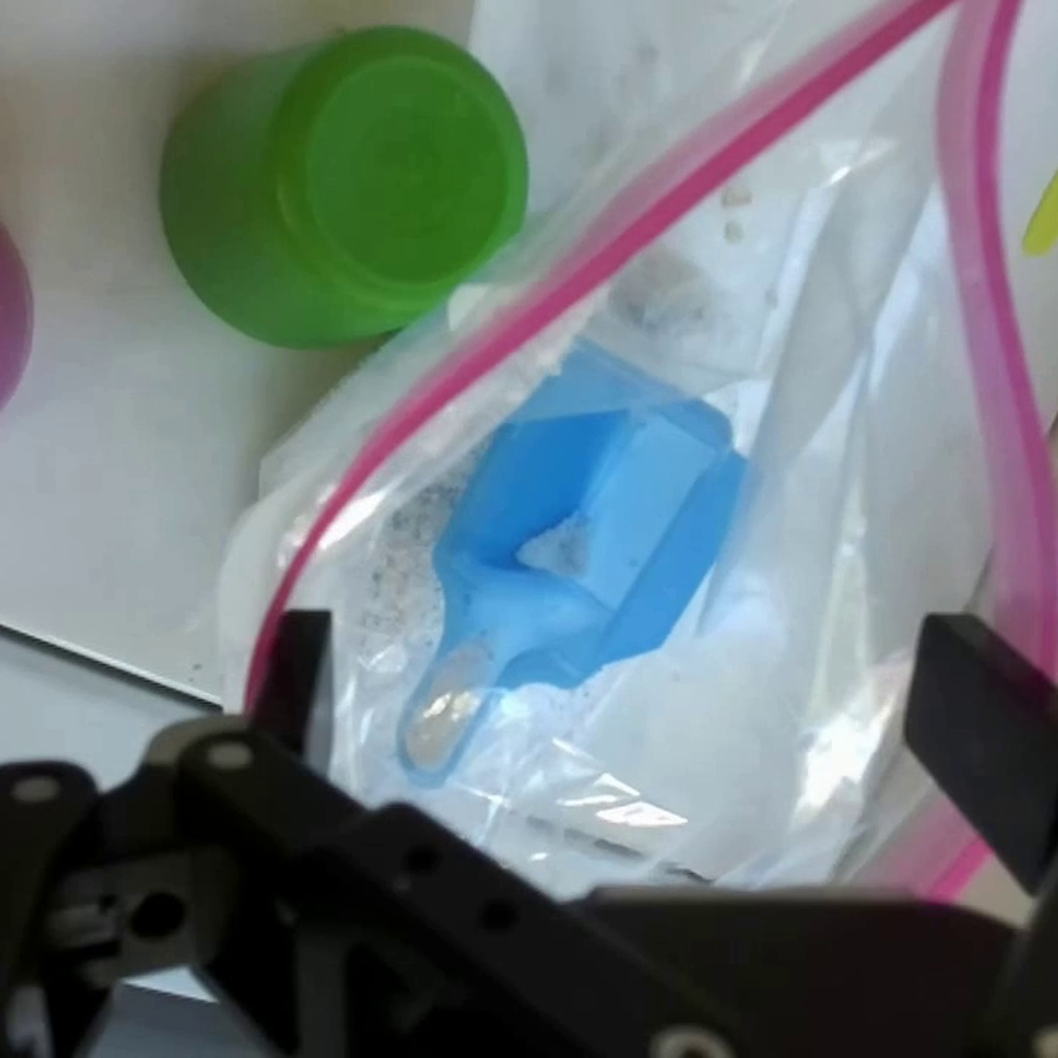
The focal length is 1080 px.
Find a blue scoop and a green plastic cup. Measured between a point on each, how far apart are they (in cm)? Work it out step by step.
Blue scoop: at (594, 512), depth ≈ 30.1 cm
Green plastic cup: at (346, 152), depth ≈ 20.8 cm
Gap across the image ≈ 9.3 cm
Depth gap = 30.1 - 20.8 = 9.3 cm
Distance = √(gap across the image² + depth gap²) = √(9.3² + 9.3²) = 13.2 cm
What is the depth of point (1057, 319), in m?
0.424
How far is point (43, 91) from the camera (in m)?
0.265
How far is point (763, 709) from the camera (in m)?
0.403
